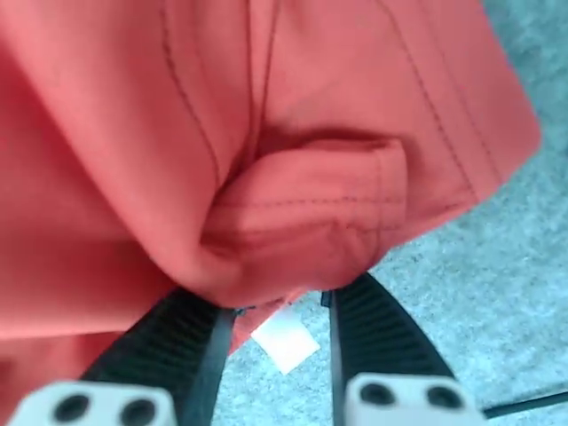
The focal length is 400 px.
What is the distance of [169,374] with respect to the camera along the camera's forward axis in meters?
0.083

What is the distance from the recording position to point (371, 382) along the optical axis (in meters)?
0.077

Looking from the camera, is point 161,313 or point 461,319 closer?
point 161,313

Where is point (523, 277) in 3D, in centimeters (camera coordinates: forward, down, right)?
(13.3, 2.3, 8.1)

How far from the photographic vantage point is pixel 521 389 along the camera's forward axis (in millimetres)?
167

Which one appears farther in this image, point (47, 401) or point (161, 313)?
point (161, 313)

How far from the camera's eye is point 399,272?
0.129m

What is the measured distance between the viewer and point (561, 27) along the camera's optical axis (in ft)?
0.304

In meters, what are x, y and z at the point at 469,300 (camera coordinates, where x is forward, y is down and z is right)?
(0.137, 0.031, 0.065)

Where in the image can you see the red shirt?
(293, 115)

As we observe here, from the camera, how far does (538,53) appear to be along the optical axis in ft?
0.316

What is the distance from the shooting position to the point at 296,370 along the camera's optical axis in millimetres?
150

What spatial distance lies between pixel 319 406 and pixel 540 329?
0.088m

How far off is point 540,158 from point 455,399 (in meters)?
0.072

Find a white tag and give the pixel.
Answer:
(286, 341)

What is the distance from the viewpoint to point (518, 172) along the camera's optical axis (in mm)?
112

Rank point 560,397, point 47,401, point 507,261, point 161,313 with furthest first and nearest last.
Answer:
point 560,397 > point 507,261 > point 161,313 > point 47,401

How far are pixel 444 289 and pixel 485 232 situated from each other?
0.079 feet

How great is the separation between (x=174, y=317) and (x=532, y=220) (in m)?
0.106
